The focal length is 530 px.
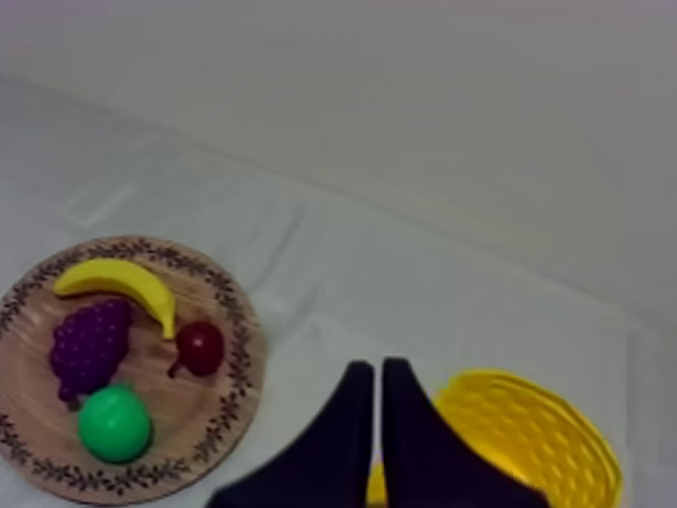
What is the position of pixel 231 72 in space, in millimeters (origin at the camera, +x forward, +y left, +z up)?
(619, 136, 225)

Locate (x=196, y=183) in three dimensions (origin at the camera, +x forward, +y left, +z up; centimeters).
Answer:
(65.1, 18.2, 9.0)

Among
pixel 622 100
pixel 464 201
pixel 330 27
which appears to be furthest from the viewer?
pixel 464 201

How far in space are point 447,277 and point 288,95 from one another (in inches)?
11.40

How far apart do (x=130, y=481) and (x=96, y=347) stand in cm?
12.2

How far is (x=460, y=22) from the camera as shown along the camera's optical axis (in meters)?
0.487

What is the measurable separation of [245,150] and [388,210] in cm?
20.5

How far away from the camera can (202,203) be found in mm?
630

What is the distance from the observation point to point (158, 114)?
2.279 ft

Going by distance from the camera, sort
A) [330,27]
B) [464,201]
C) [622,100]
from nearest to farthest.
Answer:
1. [622,100]
2. [330,27]
3. [464,201]

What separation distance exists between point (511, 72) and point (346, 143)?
8.54 inches

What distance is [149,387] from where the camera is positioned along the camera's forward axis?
46.2 centimetres

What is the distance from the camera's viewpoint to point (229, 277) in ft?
1.813

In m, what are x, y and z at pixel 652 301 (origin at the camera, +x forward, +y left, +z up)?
(0.578, -0.394, -0.061)

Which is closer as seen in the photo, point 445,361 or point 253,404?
point 253,404

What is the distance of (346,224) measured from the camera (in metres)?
0.638

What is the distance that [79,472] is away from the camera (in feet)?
1.267

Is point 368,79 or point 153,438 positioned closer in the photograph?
point 153,438

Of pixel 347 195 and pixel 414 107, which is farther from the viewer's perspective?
pixel 347 195

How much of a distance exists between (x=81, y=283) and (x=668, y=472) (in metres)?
0.658

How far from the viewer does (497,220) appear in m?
0.607

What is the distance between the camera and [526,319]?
0.577 meters

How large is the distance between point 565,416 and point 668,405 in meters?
0.212
